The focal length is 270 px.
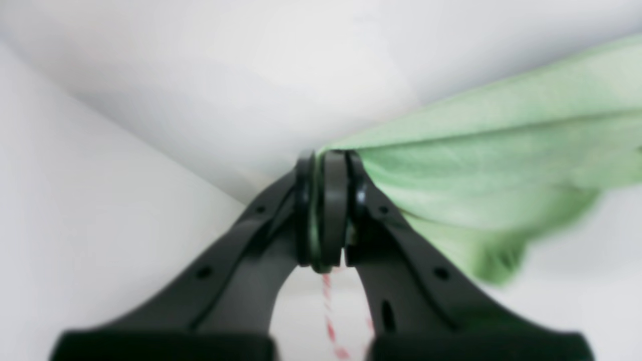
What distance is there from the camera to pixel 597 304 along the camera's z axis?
30.6cm

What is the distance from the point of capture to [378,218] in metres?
0.083

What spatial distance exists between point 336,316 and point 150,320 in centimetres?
44.8

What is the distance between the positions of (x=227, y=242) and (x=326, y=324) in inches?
17.39

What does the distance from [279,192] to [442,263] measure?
5.6cm

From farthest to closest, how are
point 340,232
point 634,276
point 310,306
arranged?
1. point 310,306
2. point 634,276
3. point 340,232

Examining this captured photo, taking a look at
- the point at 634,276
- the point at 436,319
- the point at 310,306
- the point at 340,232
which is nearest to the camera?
the point at 436,319

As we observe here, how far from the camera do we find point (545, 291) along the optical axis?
329mm

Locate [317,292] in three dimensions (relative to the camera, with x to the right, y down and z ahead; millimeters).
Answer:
(-16, 197, 490)

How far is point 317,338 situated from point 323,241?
0.426 m

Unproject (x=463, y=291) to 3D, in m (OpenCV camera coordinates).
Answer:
(0.030, 0.023, 0.058)

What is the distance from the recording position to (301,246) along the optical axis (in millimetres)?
101

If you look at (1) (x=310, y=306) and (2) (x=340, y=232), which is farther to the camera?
(1) (x=310, y=306)

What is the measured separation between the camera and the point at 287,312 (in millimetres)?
507

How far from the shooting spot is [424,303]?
0.194 feet

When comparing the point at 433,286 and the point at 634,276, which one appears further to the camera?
the point at 634,276

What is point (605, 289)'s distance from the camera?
0.305m

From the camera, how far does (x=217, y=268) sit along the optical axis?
0.064m

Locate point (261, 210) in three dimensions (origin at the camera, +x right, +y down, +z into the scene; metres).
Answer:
(-0.021, 0.009, 0.088)

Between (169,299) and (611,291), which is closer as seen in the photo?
(169,299)

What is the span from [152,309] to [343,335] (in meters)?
0.440

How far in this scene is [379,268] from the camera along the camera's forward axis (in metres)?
0.083
